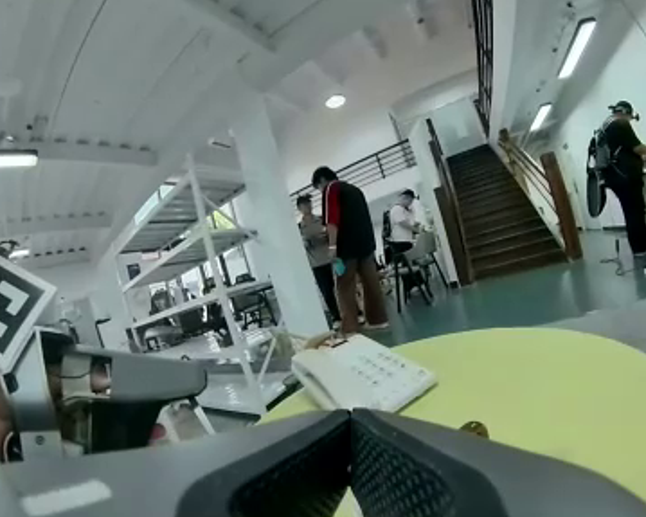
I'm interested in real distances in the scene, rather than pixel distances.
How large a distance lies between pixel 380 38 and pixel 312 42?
17.729 ft

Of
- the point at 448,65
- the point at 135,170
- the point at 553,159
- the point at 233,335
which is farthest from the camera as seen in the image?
the point at 448,65

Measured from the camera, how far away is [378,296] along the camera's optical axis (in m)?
2.397

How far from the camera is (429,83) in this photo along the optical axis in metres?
6.056

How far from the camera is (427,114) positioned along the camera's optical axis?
250.65 inches

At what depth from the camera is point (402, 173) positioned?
22.120 ft

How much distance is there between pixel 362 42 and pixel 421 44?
1.667 metres

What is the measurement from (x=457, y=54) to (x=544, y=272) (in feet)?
20.631

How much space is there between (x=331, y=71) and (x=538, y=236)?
632.2 cm

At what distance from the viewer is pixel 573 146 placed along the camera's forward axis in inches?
122.81

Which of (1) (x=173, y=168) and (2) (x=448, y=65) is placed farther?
(2) (x=448, y=65)

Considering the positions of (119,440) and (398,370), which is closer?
(119,440)

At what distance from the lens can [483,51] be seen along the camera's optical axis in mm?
3295

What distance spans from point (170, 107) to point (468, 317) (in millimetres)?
3225

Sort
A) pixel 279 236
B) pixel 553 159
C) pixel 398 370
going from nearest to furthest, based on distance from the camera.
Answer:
1. pixel 398 370
2. pixel 279 236
3. pixel 553 159

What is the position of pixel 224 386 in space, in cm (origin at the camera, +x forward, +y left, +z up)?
(222.2, 89.7, -111.7)

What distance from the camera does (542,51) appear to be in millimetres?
2056

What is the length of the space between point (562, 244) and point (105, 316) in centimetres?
761.6

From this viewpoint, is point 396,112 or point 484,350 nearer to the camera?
point 484,350

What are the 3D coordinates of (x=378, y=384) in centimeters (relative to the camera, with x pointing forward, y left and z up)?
(35.0, -7.6, -17.6)

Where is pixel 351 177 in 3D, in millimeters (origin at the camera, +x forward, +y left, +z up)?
(7452, -781, 2275)

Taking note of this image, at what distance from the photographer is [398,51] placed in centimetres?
609.7

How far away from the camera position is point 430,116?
21.028 feet
